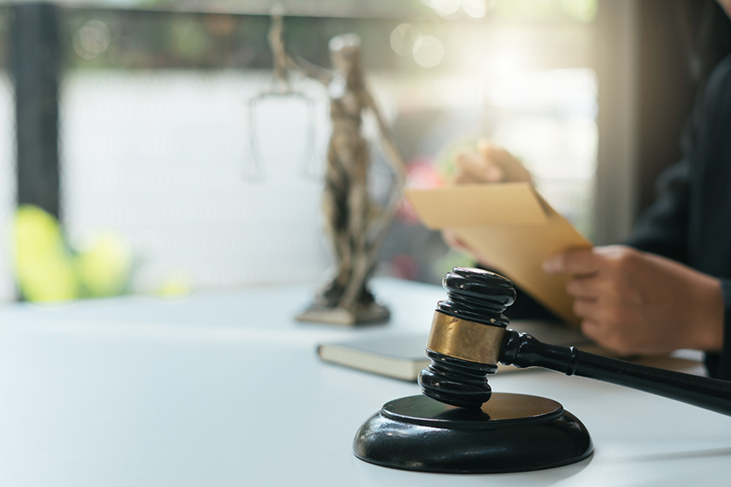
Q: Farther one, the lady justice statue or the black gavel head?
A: The lady justice statue
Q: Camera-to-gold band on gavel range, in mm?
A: 603mm
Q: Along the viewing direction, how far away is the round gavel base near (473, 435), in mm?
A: 595mm
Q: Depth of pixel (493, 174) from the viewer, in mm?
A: 1006mm
